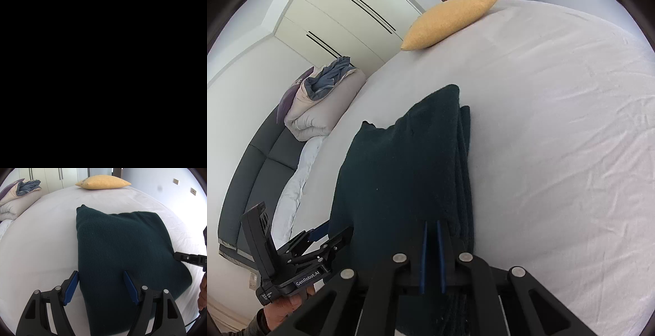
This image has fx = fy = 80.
Prompt: Tell me the distance from the viewpoint to the dark green knit garment at (122, 250).
Response: It's 127 millimetres away.

Prompt: Could you estimate how far point (49, 211) is from the camera?
Response: 331 millimetres.

Prompt: Give me the range from the camera to the white bed sheet at (38, 248).
Response: Around 188 millimetres.

Prompt: If I drew a straight line from the yellow pillow at (103, 182) to point (52, 211), how long would it be?
Response: Looks like 430 millimetres.

Prompt: Checking: how far is point (70, 194) from my camera right now?
Response: It's about 497 millimetres away.

Prompt: Find the distance between the yellow pillow at (103, 182) and the camera.
Response: 438 millimetres or so.

Prompt: Tell me the distance from the viewpoint to point (159, 206).
Response: 360 millimetres, roughly.

